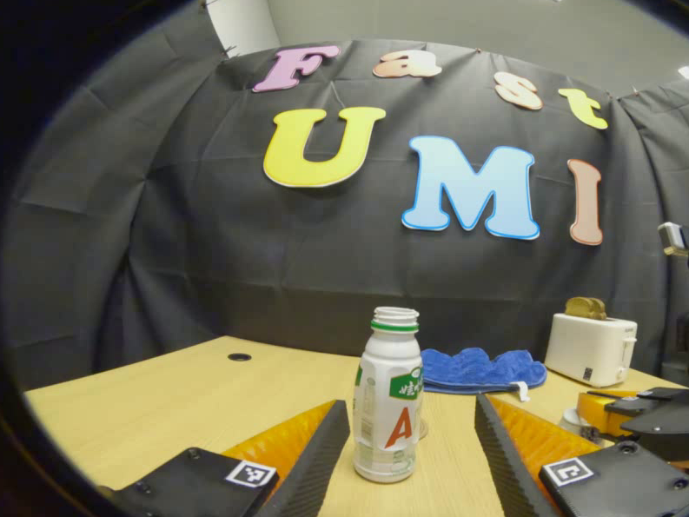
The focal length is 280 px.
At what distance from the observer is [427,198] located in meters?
0.680

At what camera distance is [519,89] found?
0.668 m

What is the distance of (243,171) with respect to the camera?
2.599ft

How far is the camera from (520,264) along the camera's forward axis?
619mm

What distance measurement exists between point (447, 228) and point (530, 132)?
1.592 feet

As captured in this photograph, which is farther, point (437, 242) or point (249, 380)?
point (437, 242)

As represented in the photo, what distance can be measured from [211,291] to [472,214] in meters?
0.785

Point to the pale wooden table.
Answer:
[182, 399]

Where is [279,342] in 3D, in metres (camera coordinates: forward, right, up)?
(0.733, -0.192, -0.259)

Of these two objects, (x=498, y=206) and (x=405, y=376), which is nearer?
(x=405, y=376)

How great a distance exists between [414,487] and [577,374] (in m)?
0.546

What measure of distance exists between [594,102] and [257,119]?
1.300 m

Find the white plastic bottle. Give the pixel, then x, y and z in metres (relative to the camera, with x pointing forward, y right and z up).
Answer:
(389,396), at (0.194, 0.031, -0.125)

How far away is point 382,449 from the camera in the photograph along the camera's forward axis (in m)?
0.193

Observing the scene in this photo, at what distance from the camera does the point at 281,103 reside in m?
0.809

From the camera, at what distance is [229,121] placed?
840mm

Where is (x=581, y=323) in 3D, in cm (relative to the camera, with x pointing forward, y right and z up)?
(46.5, 55.8, -17.0)

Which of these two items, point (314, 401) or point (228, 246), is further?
point (228, 246)

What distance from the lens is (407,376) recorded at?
19.7 cm
